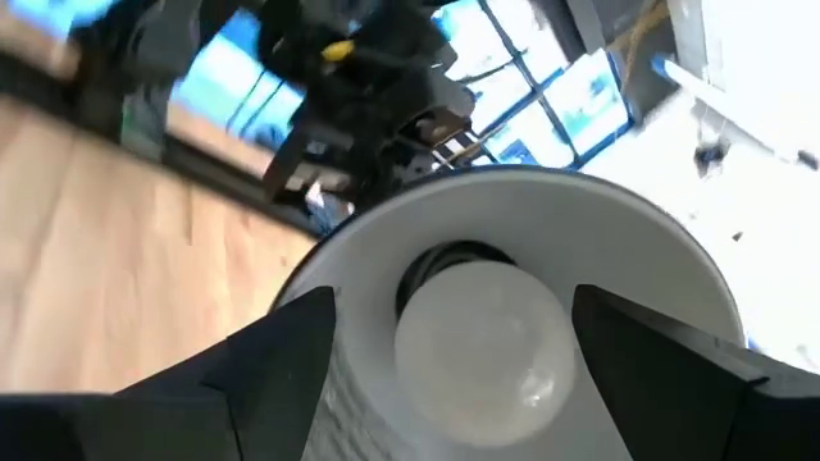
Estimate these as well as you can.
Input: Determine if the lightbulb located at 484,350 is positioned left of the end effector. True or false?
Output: false
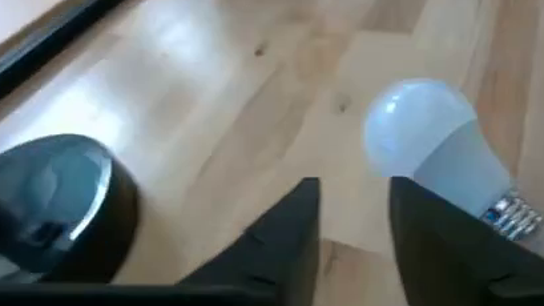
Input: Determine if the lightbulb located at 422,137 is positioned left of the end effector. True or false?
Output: false
